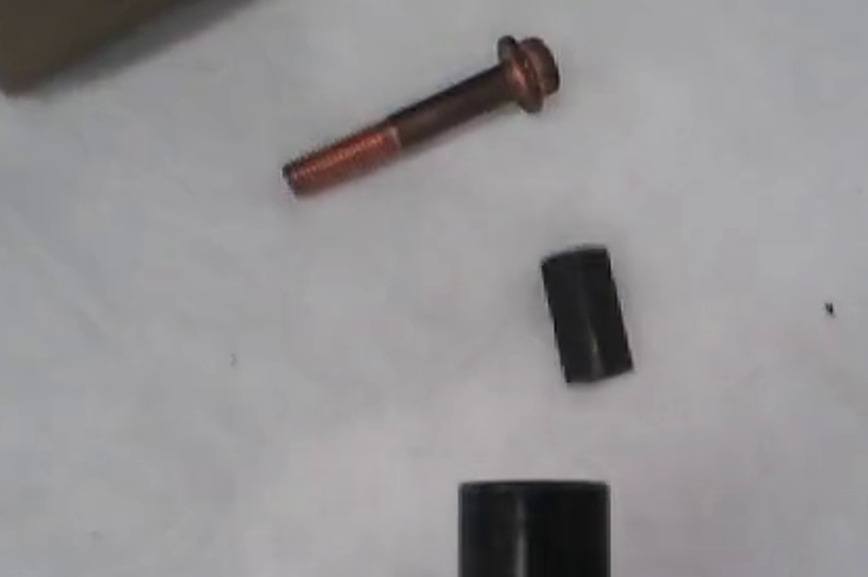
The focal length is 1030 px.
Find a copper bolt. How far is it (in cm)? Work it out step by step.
Position in the image: (523, 78)
Endpoints: (329, 187), (551, 57)
Size in pixels = √((551 − 329)² + (187 − 57)²) = 257 px
True size ≈ 6.6 cm
Distance from the camera = focal length × true size / size in pixels = 1030 × 6.6 / 257 = 26.5 cm
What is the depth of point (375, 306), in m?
0.27
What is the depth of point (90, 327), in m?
0.25
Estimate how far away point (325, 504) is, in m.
0.26
